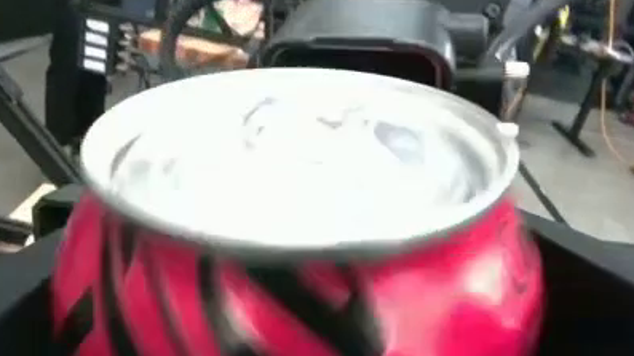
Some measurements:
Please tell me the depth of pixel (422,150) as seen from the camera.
7 cm

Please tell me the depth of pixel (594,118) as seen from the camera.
437 cm

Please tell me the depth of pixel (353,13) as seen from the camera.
14 cm

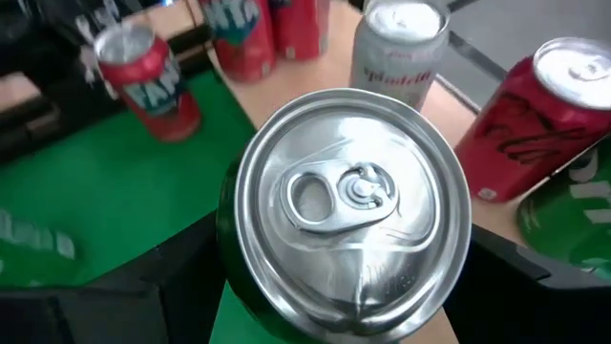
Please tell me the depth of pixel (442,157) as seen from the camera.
8 cm

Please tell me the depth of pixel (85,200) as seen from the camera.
34 cm

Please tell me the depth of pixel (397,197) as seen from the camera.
7 cm

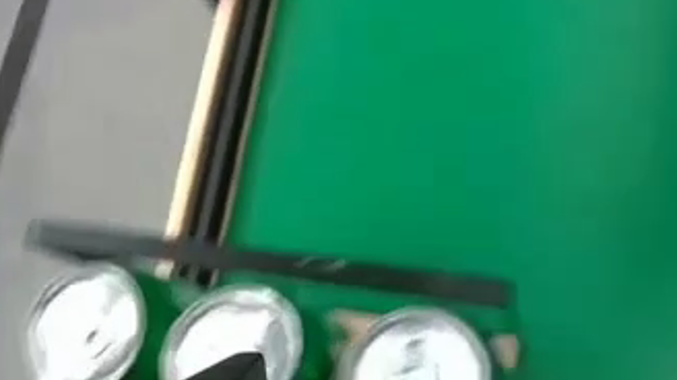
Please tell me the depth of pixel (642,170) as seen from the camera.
40 cm

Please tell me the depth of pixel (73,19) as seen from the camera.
177 cm

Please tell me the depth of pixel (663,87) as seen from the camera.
41 cm

